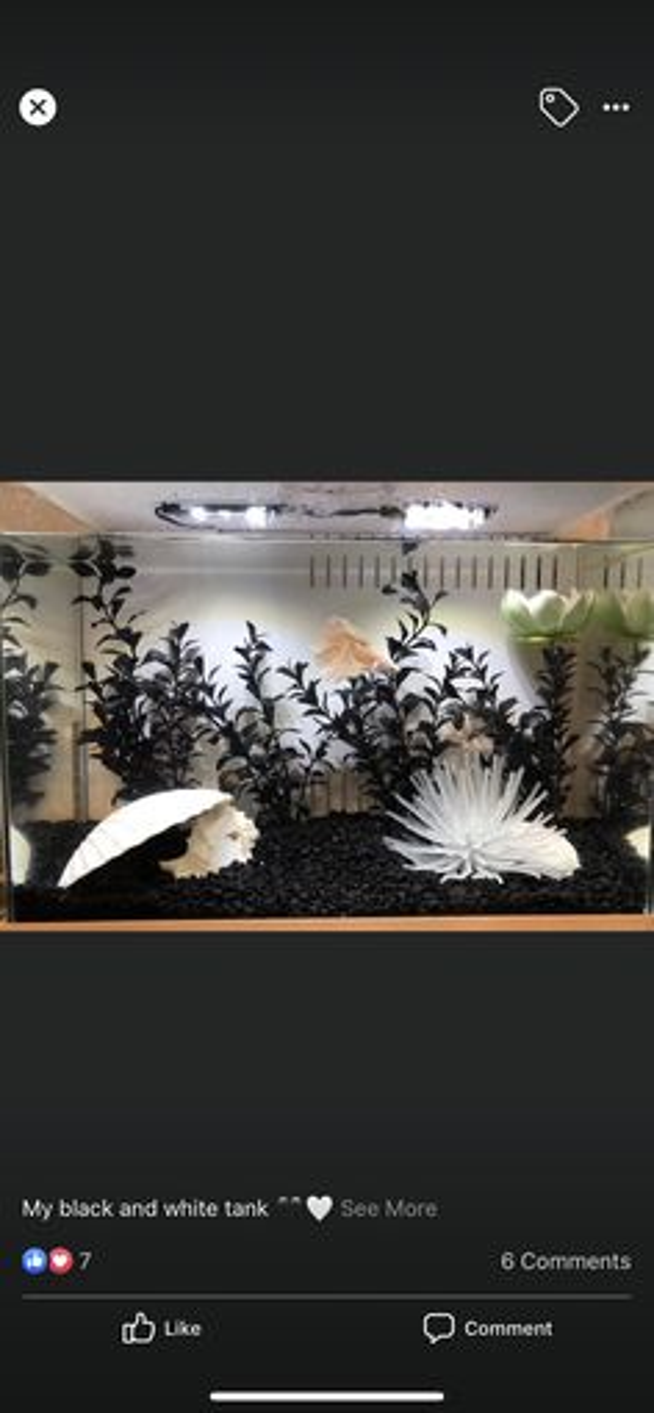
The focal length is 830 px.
### Depth estimate for the white fan coral ornament, please. In cm, please. Round it.
54

### Now find how far the white fan coral ornament at (480,827) is from the black aquarium plant at (139,685). In cm, please. Round it.
24

### depth from camera for pixel (153,691)
In cm, please. Round it.
54

### Tell me if the black aquarium plant at (139,685) is nearer to the camera than 130 cm.
Yes.

### Could you check if pixel (101,566) is closer to the camera than 40 cm?
No.

### How far from pixel (386,588) is pixel (613,896) in cm? Round it.
23

### Camera-to-pixel (613,896) range in cm? Round it.
49

### Give me the direct distance from pixel (101,566) to pixel (153,691). In cm, please. Round it.
9

